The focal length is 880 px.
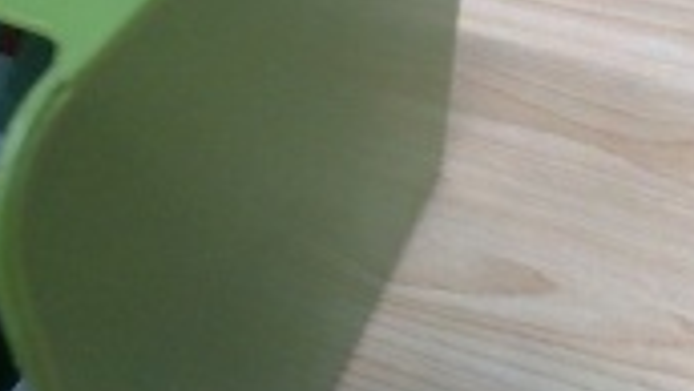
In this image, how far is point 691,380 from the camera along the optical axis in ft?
0.649

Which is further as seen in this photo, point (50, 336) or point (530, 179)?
point (530, 179)

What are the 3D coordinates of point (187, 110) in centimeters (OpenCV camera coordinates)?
(-1.6, -0.9, 8.8)

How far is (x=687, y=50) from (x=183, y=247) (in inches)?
8.69

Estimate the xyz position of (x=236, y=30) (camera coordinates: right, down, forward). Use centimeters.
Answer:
(-1.2, -1.8, 9.4)

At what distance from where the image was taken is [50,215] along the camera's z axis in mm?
71

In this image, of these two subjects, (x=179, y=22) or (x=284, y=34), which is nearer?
(x=179, y=22)

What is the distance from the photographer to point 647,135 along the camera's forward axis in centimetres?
25.1

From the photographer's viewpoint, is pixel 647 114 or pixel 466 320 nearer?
pixel 466 320

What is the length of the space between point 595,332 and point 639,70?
9.8 cm

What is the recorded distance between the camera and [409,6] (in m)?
0.160

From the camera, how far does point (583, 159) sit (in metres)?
0.244

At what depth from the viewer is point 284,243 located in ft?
0.431

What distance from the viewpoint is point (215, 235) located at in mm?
106

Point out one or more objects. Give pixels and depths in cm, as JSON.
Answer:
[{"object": "green shell", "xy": [232, 163], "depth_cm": 10.4}]

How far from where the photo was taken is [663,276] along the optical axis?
217 millimetres

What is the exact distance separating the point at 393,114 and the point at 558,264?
2.87 inches

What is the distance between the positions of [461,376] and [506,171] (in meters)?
0.066
